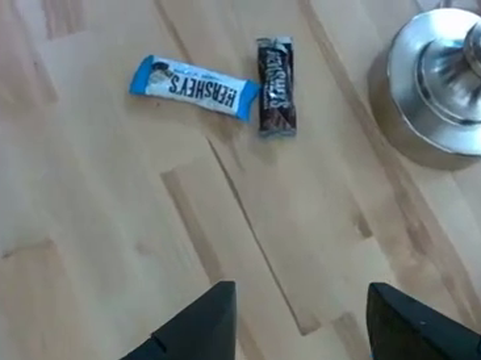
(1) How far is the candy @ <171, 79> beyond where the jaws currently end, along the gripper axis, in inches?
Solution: 9.4 in
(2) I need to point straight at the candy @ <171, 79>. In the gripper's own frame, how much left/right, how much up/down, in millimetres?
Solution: left: 85 mm; up: 51 mm
